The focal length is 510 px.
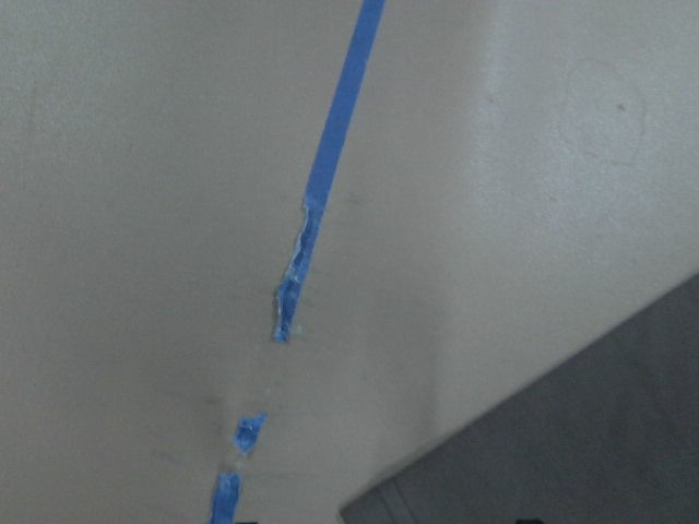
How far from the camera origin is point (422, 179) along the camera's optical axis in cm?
19.1

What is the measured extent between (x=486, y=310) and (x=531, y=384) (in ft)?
0.095

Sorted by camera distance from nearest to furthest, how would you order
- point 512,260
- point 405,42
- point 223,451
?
1. point 223,451
2. point 512,260
3. point 405,42

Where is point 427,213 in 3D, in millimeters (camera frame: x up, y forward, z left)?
(19, 188, -29)

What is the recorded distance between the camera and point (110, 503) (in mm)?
159

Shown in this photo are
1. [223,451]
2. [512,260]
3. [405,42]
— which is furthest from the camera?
[405,42]

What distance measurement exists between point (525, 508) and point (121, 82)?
0.211m

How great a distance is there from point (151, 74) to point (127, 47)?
0.053ft

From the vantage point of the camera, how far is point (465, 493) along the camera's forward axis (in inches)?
6.47

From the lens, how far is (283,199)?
0.187m

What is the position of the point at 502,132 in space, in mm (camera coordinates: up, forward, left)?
(51, 197, -59)

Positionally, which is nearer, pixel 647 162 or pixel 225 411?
pixel 225 411

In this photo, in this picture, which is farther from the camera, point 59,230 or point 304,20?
point 304,20

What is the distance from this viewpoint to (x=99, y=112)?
7.57 inches

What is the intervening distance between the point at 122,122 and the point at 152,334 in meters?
0.082

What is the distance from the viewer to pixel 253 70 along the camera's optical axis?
0.655 feet

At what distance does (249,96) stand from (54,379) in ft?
0.401

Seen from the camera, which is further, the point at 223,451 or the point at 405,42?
the point at 405,42

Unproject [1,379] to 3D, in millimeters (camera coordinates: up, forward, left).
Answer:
(-38, 167, 115)

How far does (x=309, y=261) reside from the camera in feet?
0.595

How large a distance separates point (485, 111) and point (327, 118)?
6.2 cm

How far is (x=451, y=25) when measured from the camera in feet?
0.683

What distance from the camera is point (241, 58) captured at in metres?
0.201
